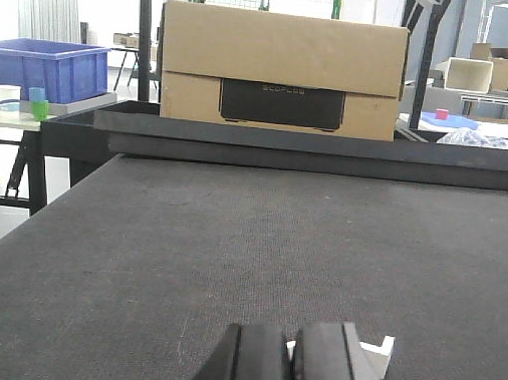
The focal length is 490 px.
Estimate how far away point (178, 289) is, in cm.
47.7
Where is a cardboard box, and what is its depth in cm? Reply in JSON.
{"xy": [265, 69], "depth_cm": 92.5}
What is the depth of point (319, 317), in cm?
45.7
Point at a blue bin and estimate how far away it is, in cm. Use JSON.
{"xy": [70, 71], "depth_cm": 150.3}
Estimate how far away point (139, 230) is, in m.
0.609
